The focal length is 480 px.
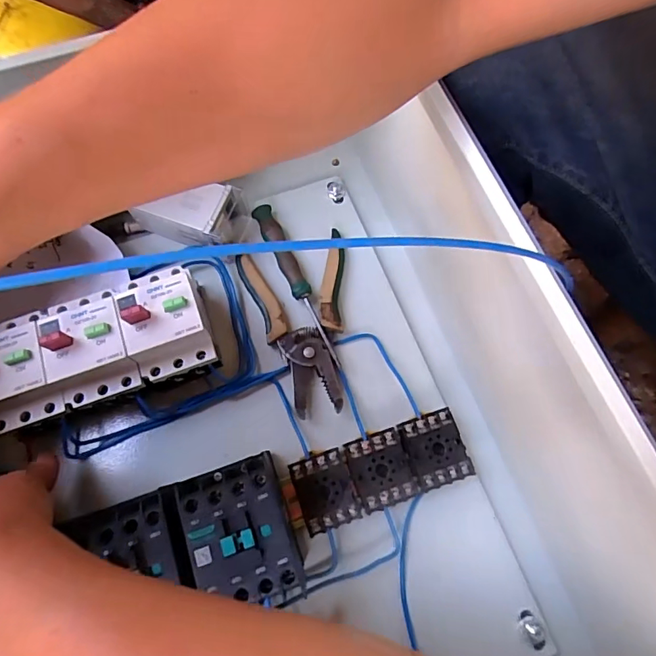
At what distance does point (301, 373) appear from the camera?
1.276 ft

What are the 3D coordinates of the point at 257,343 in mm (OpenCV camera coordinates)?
(-60, 12, 400)

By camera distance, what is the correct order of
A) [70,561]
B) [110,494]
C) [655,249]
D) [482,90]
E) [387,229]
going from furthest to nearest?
[387,229], [110,494], [655,249], [482,90], [70,561]

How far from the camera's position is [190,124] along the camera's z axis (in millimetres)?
167

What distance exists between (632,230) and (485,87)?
13.1 centimetres

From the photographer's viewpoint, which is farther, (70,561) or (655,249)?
(655,249)

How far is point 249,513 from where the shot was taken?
28.3cm

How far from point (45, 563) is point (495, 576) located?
1.014 ft

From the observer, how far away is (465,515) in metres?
0.38

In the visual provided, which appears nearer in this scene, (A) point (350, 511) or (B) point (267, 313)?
(A) point (350, 511)

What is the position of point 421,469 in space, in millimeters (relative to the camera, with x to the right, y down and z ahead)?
(68, 103, 368)

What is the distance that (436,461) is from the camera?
0.37 m

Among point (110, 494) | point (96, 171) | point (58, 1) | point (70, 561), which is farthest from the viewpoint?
point (58, 1)

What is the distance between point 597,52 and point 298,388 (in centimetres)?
29.1

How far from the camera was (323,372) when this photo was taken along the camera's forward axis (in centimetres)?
39.0

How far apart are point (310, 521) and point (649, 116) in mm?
335

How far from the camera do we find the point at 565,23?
0.20 meters

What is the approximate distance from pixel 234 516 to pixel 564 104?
30.1cm

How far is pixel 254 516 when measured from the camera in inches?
11.13

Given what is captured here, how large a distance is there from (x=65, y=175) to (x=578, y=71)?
26.2 cm

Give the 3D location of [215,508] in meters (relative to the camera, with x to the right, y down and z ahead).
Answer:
(-0.066, 0.104, 0.283)

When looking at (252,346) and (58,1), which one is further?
(58,1)

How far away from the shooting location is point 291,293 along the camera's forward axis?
0.41 m
